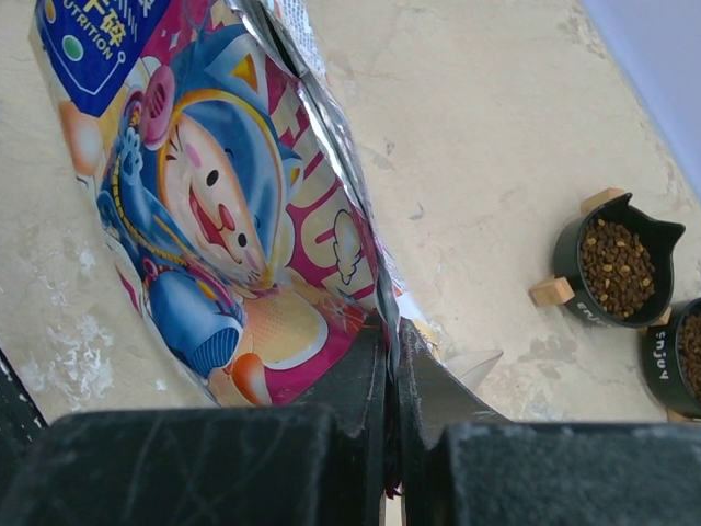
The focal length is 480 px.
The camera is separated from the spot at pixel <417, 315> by 17.0 inches.
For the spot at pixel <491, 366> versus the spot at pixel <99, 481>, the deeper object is the spot at pixel <491, 366>.
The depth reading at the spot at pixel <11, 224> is 14.4 inches.
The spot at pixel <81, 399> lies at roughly 13.8 inches from the camera.
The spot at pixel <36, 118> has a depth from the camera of 15.2 inches.
